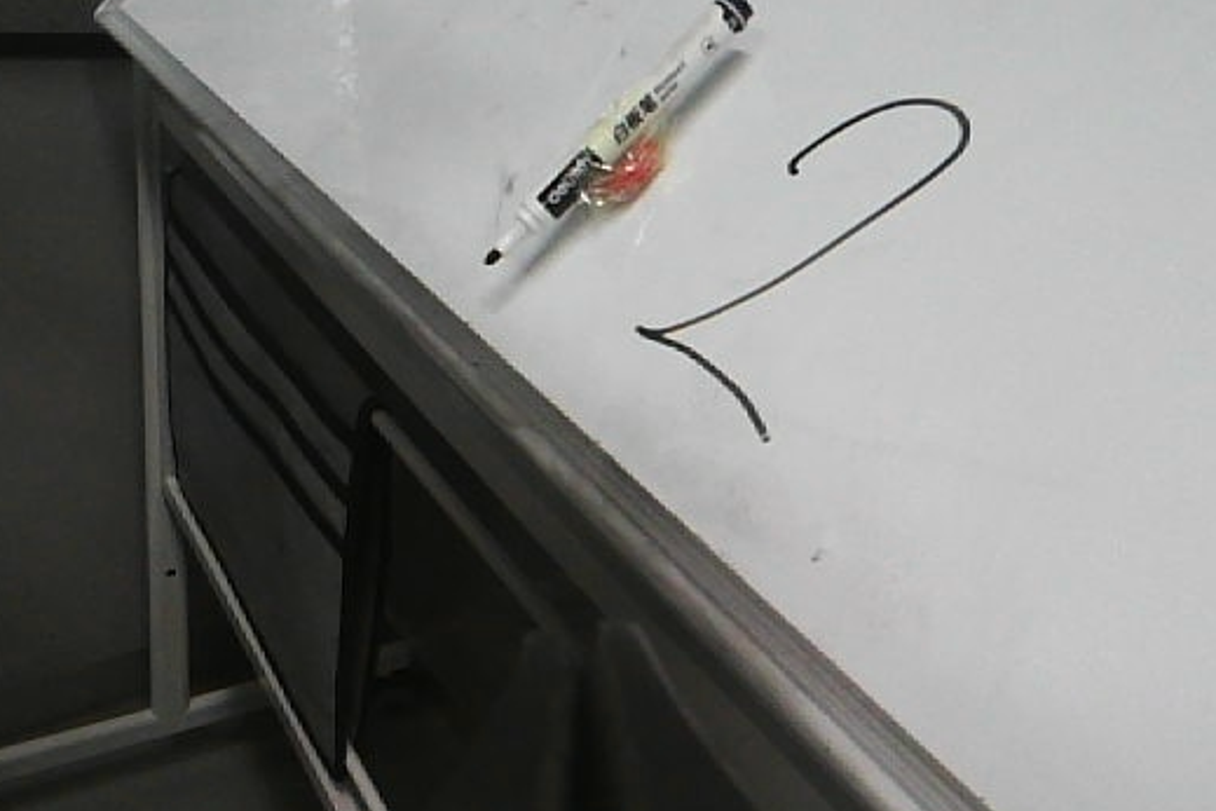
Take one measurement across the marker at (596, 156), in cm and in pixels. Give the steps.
Physical span ≈ 13.7 cm
Edge pixels: (493, 264), (747, 1)
Apparent span = √((747 - 493)² + (264 - 1)²) = 366 px
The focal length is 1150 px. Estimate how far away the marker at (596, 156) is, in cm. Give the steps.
Distance from the camera = focal length · physical span / apparent span = 1150 · 13.7 / 366 = 43.0 cm
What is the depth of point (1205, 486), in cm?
28.1
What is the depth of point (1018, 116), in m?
0.366
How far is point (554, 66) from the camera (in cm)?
52.1
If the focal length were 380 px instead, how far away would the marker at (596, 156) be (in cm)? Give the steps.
Distance from the camera = focal length · physical span / apparent span = 380 · 13.7 / 366 = 14.2 cm
